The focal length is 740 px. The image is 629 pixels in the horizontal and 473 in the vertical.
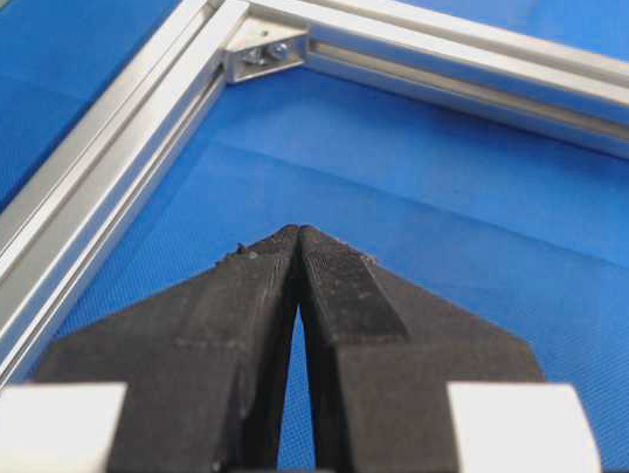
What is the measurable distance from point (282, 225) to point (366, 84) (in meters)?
0.086

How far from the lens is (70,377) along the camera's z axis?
7.0cm

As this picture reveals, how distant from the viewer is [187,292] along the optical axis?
0.098 metres

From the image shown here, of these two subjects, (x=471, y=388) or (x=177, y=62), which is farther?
(x=177, y=62)

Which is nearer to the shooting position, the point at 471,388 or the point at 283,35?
the point at 471,388

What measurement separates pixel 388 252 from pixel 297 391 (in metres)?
0.064

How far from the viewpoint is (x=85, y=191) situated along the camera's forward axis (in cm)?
25.2

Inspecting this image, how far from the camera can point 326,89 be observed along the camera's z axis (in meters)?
0.320

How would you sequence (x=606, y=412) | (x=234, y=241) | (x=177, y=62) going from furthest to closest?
(x=177, y=62)
(x=234, y=241)
(x=606, y=412)

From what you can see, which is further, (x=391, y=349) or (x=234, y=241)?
(x=234, y=241)

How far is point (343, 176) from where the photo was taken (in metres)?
0.288

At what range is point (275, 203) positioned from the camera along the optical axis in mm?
277

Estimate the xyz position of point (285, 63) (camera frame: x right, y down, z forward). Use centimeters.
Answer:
(-1.2, -7.4, 31.8)

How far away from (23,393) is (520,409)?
0.045 metres

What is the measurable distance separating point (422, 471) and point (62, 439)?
0.030 m

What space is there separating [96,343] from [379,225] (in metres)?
0.204

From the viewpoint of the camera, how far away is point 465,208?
281 mm

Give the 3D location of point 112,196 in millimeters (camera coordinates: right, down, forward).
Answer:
(-69, -14, 254)

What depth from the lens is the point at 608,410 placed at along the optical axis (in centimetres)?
23.2

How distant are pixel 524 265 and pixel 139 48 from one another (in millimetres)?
192

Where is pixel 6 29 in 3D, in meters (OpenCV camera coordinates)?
(-0.142, -0.095, 0.336)

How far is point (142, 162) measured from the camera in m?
0.267

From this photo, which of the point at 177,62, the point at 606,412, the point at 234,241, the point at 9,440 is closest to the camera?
the point at 9,440
